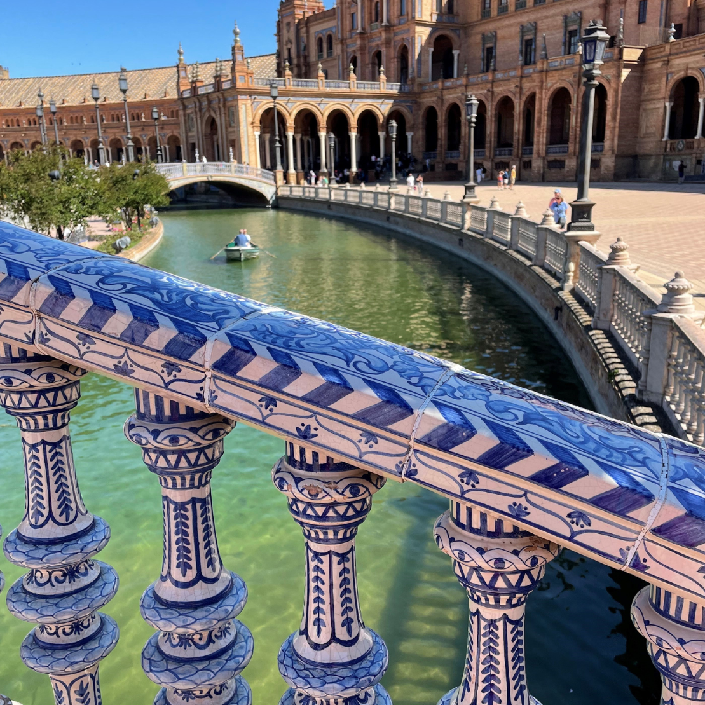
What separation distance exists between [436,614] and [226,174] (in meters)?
41.1

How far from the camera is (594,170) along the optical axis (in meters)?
39.2

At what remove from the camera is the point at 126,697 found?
4.75 metres

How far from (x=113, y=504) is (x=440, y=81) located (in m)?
47.2

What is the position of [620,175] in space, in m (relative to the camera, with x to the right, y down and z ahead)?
(13.91, -9.17, 38.62)

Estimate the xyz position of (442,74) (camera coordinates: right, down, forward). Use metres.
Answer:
(6.70, -20.64, 55.21)

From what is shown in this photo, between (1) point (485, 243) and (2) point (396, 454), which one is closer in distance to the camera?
(2) point (396, 454)

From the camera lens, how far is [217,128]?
51.9 m

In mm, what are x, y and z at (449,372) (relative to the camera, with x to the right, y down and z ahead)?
(136, 29, 1041)

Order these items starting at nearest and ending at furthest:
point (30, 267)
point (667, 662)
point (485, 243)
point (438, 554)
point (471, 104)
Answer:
1. point (667, 662)
2. point (30, 267)
3. point (438, 554)
4. point (485, 243)
5. point (471, 104)

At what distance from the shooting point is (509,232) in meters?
17.9

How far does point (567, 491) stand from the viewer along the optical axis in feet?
2.97

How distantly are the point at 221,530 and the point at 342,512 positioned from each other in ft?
20.1

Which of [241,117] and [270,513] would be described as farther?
[241,117]

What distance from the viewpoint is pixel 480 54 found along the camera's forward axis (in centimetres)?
5317

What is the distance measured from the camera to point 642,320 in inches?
287

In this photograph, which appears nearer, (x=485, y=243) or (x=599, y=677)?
(x=599, y=677)

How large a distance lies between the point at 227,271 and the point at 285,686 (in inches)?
643

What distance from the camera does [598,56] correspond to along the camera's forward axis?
460 inches

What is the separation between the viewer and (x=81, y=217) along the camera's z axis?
1921 centimetres

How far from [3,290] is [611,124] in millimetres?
40771

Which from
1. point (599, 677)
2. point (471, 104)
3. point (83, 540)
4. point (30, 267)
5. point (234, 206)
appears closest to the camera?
point (30, 267)

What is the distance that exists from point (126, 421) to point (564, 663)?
4570 millimetres
